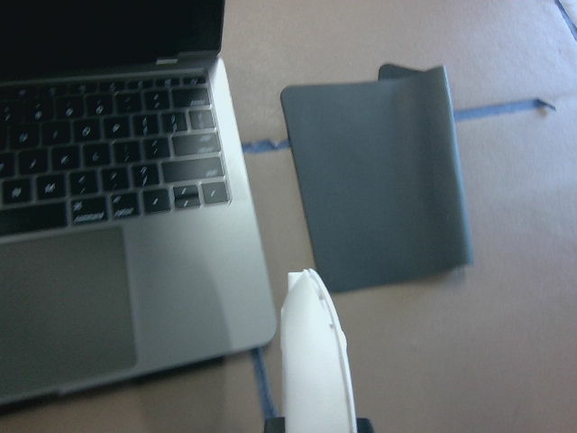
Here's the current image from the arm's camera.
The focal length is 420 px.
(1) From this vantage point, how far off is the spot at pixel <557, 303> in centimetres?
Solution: It's roughly 33.8 cm from the lens.
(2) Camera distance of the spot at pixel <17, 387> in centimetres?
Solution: 23.3 cm or so.
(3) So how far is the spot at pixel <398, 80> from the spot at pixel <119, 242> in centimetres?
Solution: 26.6 cm
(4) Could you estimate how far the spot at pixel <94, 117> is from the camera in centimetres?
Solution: Its depth is about 29.3 cm.
